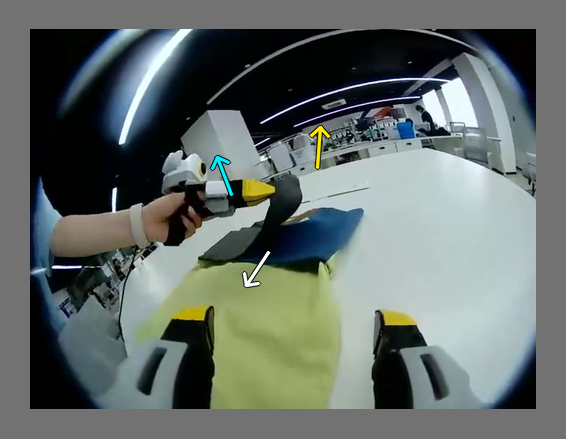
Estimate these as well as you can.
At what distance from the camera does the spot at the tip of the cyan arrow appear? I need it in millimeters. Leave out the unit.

2500

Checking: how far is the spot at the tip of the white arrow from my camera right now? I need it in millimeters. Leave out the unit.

213

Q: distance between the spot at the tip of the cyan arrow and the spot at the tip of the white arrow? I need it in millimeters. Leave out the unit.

2944

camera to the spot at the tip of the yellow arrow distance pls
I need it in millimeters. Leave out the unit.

5586

